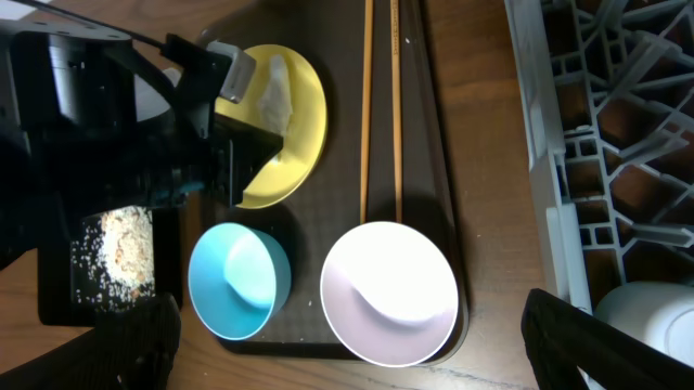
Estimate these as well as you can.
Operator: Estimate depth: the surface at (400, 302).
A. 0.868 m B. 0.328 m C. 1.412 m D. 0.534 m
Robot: B
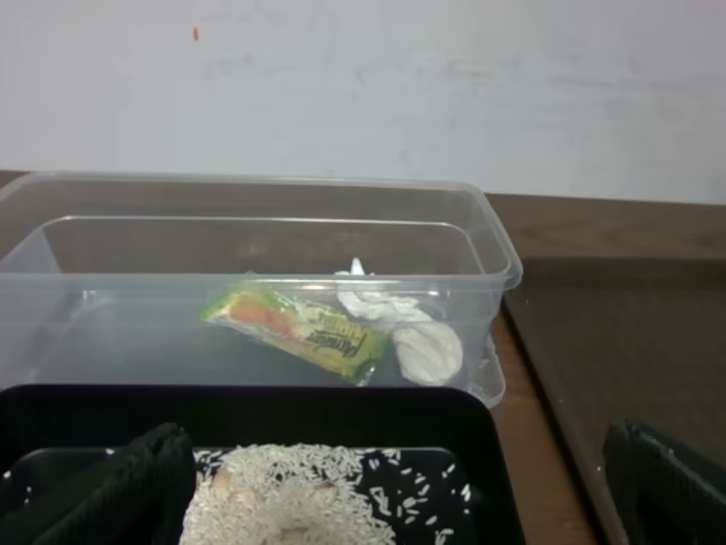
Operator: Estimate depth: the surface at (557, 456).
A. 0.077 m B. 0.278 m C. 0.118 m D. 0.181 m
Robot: B
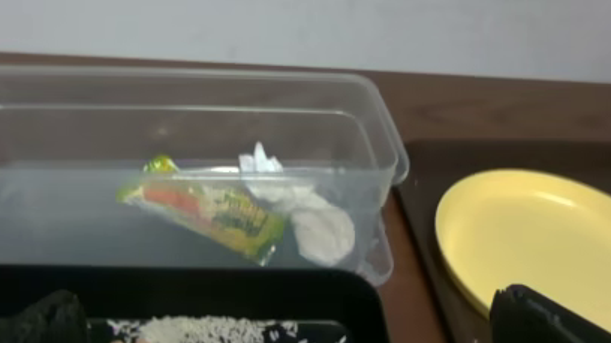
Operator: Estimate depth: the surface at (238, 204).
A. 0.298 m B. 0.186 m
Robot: A
